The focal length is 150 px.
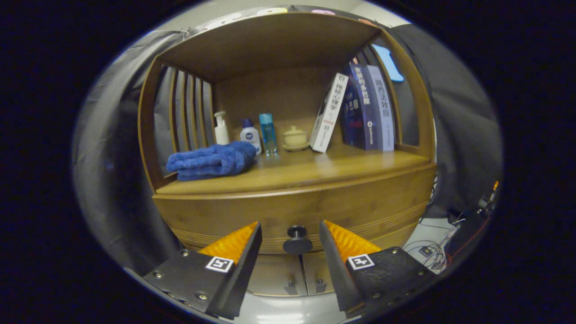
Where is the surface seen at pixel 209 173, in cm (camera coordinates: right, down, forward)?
(-15.2, 1.1, 24.3)

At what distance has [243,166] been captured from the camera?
0.822ft

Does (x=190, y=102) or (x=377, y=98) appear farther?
(x=190, y=102)

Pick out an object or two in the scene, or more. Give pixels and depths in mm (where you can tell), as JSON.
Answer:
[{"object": "counter", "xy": [315, 173], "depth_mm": 215}, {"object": "drawer knob", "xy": [297, 240]}]

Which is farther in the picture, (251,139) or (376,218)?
(251,139)

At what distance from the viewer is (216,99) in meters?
0.476

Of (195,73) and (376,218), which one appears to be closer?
(376,218)

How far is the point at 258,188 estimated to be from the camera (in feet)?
0.621

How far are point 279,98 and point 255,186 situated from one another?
43.1 cm

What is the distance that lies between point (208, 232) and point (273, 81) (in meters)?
0.567

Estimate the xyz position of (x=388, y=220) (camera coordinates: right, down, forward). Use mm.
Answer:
(167, 104, 197)

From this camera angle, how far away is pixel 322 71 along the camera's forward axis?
443 millimetres

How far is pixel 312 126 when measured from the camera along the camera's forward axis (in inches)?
20.14

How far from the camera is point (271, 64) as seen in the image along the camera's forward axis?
0.400m

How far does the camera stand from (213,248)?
8.4cm

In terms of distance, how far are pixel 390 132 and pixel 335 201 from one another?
0.243 meters

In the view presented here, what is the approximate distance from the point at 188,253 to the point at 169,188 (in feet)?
0.751

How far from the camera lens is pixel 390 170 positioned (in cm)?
18.7
